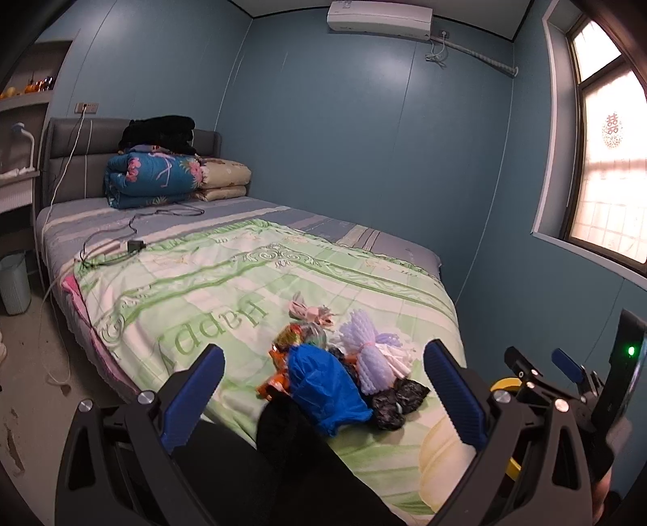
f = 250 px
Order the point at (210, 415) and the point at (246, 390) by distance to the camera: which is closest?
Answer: The point at (210, 415).
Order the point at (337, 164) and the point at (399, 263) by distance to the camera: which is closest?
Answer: The point at (399, 263).
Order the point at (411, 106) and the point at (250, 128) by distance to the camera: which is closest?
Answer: The point at (411, 106).
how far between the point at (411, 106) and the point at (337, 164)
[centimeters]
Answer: ~78 cm.
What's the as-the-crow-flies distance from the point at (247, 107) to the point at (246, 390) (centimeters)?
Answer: ~254 cm.
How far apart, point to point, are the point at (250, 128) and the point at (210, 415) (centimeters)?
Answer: ~244 cm.
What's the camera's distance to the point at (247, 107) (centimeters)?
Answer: ~196 cm.
